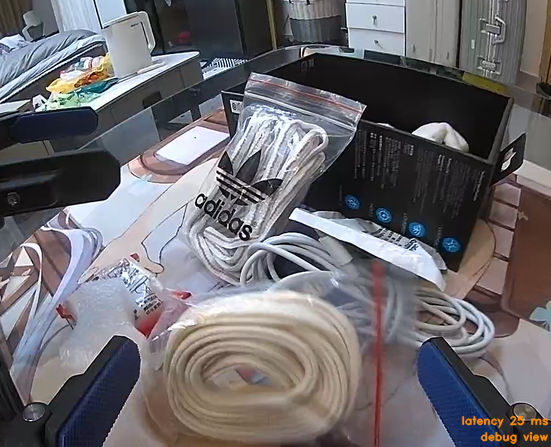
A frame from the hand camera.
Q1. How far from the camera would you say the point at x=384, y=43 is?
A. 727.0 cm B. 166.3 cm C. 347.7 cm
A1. B

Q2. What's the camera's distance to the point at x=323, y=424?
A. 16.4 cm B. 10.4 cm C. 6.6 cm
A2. B

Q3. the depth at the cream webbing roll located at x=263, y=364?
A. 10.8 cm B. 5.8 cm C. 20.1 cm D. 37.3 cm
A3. A

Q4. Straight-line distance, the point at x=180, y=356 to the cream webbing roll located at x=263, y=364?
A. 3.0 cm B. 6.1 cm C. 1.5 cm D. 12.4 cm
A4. A

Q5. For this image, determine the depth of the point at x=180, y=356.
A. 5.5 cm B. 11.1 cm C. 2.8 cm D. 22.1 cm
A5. B

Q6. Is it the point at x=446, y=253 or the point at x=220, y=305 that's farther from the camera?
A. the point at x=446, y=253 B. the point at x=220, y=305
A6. A

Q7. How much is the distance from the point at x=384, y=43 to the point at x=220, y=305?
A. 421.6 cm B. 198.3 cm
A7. B

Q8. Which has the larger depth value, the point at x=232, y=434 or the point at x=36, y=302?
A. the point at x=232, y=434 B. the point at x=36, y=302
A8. B

